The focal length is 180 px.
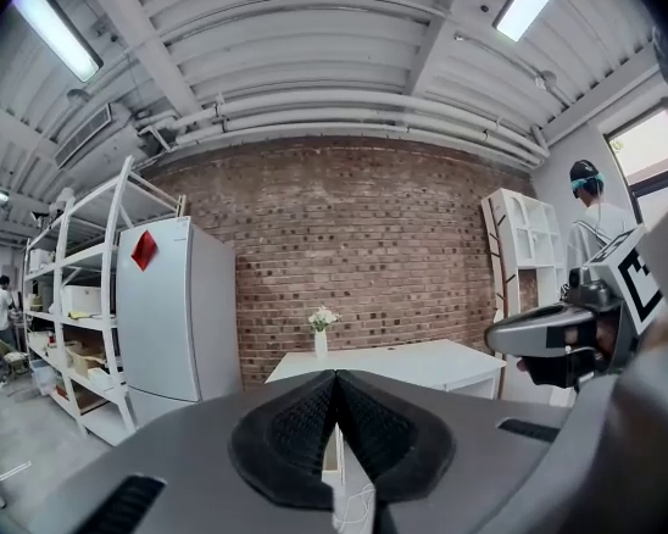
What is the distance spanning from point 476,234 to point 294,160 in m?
1.717

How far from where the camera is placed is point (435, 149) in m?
1.539

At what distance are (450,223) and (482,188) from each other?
0.679 m

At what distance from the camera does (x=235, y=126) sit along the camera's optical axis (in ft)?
3.877

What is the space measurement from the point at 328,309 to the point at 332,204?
2.578 ft

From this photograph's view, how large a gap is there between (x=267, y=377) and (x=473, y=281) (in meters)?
1.831

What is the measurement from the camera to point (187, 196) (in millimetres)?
1338

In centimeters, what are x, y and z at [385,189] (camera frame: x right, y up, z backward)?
(42.0, 63.7, -142.2)

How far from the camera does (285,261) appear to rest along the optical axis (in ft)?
4.247

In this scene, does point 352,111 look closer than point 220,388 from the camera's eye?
No

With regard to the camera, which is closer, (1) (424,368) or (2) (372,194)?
(1) (424,368)

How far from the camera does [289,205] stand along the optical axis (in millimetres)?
1359

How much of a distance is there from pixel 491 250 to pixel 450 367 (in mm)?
1170

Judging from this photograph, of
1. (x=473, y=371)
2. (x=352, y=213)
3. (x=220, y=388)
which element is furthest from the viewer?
(x=352, y=213)

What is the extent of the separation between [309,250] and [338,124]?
3.518 ft

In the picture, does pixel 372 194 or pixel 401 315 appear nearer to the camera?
pixel 401 315

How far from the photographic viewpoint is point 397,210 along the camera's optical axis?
139.9 centimetres

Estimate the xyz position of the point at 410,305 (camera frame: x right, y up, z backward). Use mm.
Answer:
(569, -283, -1289)

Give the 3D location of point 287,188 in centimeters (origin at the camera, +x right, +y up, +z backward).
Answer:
(-36.9, 62.4, -138.1)

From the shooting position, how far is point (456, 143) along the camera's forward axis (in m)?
1.466

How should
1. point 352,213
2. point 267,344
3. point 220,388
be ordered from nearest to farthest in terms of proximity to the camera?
point 220,388
point 267,344
point 352,213

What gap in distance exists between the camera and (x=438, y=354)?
956 mm

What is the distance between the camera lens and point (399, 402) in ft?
0.191
